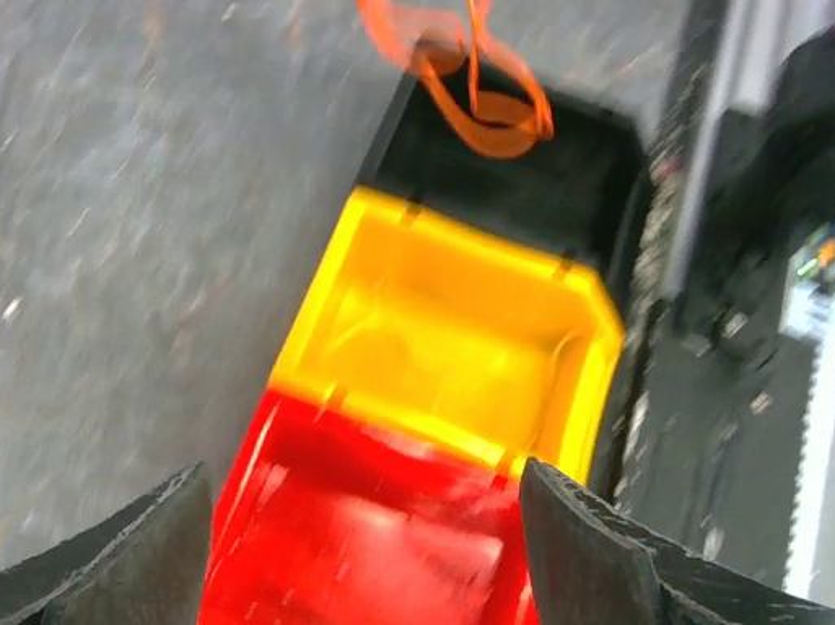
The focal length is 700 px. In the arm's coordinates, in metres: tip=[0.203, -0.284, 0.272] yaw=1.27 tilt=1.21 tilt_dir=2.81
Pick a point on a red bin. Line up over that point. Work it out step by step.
Red bin: at (375, 570)
Spot straight below the gripper: (333, 577)
Gap right in the picture ~ 0.023 m
Gap up in the picture ~ 0.004 m
Picture right, in the arm's axes = (cos(yaw), sin(yaw)) = (cos(1.27), sin(1.27)) = (0.296, 0.955)
Picture up, in the arm's axes = (-sin(yaw), cos(yaw)) = (-0.955, 0.296)
Move = gap right * picture right + gap up * picture up = 0.023 * (0.296, 0.955) + 0.004 * (-0.955, 0.296) = (0.003, 0.023) m
New position = tip + move = (0.203, -0.284) + (0.003, 0.023) = (0.206, -0.261) m
Distance to move = sqrt(0.003**2 + 0.023**2) = 0.023 m
Lined up before moving (within 0.02 m)? 0.023 >= 0.02, so no
